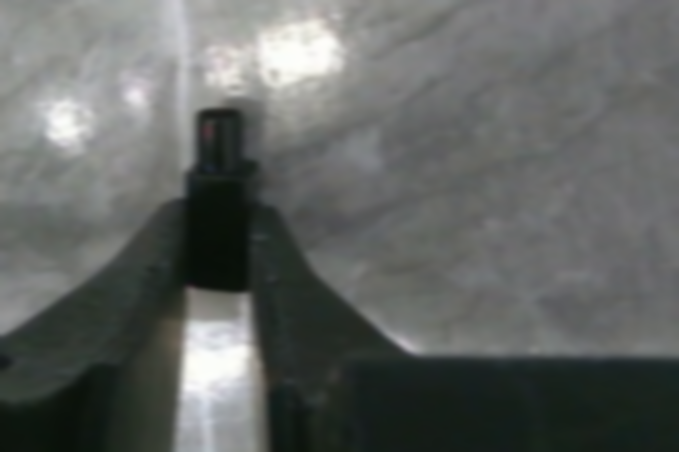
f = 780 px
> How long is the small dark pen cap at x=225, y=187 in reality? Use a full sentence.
The longest visible dimension of the small dark pen cap at x=225, y=187 is 0.034 meters.
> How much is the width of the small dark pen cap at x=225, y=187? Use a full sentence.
For the small dark pen cap at x=225, y=187, the width is 0.013 meters.
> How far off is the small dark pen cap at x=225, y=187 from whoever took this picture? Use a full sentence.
The small dark pen cap at x=225, y=187 lies at roughly 0.140 meters from the camera.
